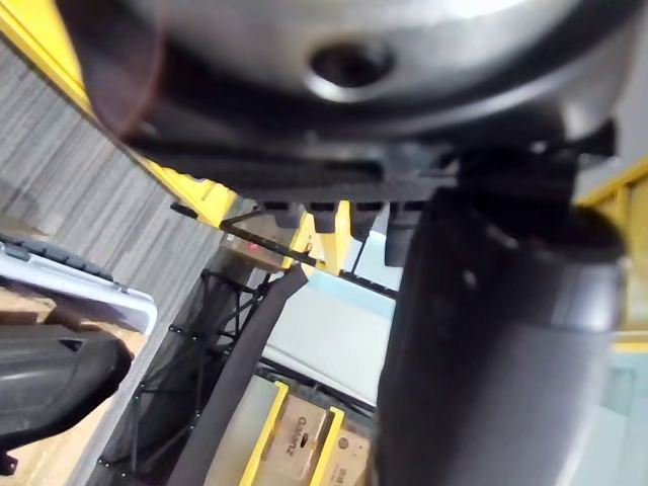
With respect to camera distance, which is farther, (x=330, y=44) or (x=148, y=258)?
(x=148, y=258)

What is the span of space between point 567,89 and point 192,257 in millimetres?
1829

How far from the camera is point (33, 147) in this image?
2.395 ft

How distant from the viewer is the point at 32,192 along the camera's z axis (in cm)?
76.3

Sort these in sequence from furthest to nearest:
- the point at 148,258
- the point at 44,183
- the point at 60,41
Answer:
1. the point at 148,258
2. the point at 44,183
3. the point at 60,41

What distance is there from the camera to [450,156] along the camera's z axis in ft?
0.162

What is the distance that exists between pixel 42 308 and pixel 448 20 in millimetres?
474

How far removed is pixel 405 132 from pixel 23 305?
0.447 metres

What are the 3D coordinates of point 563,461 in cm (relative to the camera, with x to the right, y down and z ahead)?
(3.3, 2.9, 4.3)

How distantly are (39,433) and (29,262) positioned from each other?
0.202 metres

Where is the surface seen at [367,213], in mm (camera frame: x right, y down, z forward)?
(9, -16, 100)

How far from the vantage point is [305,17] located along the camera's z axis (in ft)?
0.118

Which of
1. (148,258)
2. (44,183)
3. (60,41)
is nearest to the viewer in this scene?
(60,41)

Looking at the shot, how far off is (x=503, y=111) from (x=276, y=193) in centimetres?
5.1

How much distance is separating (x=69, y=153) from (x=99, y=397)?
29.40 inches

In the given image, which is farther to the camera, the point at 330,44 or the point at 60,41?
the point at 60,41

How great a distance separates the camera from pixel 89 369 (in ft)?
1.272

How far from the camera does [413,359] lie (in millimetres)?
54

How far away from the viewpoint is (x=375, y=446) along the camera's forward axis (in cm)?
6.7

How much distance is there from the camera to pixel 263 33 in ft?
0.124

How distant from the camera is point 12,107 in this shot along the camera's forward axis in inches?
25.79

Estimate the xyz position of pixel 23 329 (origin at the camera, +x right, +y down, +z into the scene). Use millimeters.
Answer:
(-330, 73, 308)

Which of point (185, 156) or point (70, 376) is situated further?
point (70, 376)
